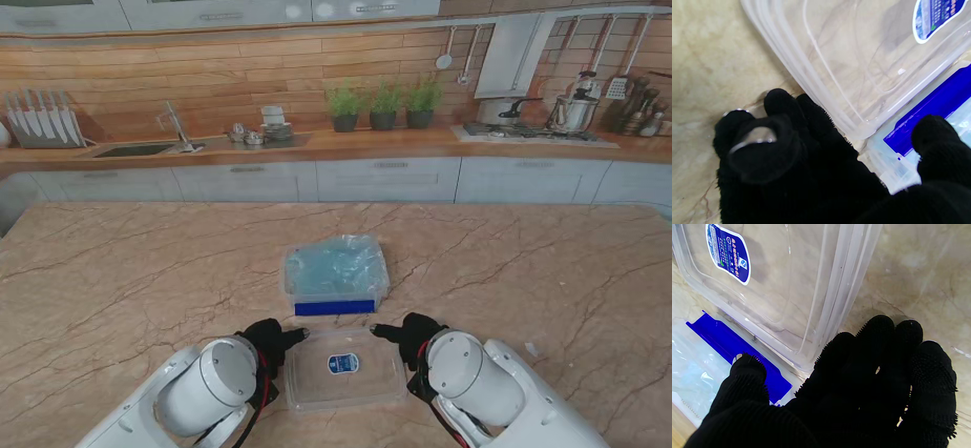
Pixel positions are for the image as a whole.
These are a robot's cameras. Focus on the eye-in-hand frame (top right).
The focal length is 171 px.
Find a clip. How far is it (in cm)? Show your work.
Position in the image: (943, 103)
Opposite edges: (930, 93), (950, 114)
Size in the image = sqrt((950 - 930)^2 + (114 - 93)^2) = 29 px
Physical size: about 3.2 cm
Distance = focal length * physical size / size in the image = 171 * 3.2 / 29 = 18.9 cm
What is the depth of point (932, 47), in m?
0.18
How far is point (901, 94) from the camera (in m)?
0.20
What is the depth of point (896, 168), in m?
0.19
